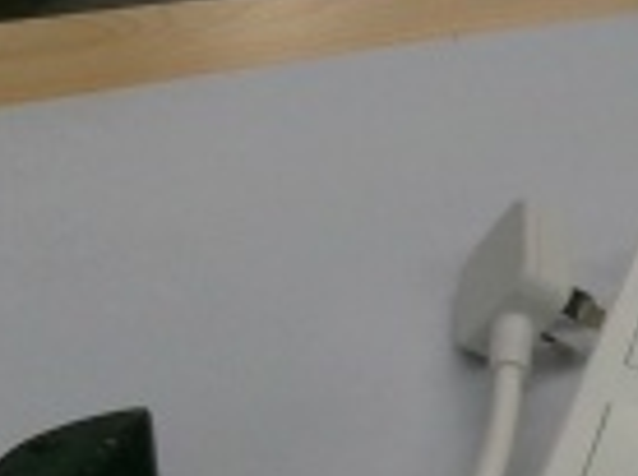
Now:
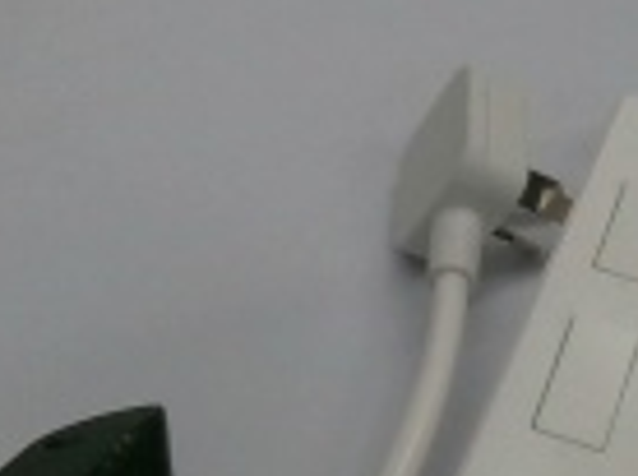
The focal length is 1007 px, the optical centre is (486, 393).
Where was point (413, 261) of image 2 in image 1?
[474, 357]
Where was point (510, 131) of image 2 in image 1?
[557, 252]
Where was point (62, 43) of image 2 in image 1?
[172, 167]
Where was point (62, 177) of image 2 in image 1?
[176, 278]
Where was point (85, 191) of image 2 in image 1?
[196, 290]
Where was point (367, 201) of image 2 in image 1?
[430, 306]
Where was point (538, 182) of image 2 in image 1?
[578, 296]
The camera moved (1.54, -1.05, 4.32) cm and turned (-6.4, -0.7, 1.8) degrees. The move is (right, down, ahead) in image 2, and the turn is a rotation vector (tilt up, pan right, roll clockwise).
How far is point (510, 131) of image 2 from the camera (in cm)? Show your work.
Match in image 1: (557, 252)
Lens distortion: small
Without the rotation = (557, 252) rotated by (6.4, 0.7, -1.8) degrees = (565, 132)
Parallax in x = 565 - 510 = 55 px
Pixels from centre = 565 - 486 = 79 px
Depth = (focal length * move right - pixels from centre * move ahead) / parallax = (1007 * 1.54 - 79 * 4.32) / 55 = (1550.78 - 341.28) / 55 = 1209.5 / 55 = 22.0 cm
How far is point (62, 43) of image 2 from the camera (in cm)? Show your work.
Match in image 1: (172, 167)
Lens distortion: small
Without the rotation = (172, 167) rotated by (6.4, 0.7, -1.8) degrees = (167, 57)
Parallax in x = 167 - 62 = 105 px
Pixels from centre = 167 - 486 = -319 px
Depth = (focal length * move right - pixels from centre * move ahead) / parallax = (1007 * 1.54 - (-319) * 4.32) / 105 = (1550.78 - (-1378.08)) / 105 = 2928.86 / 105 = 27.9 cm
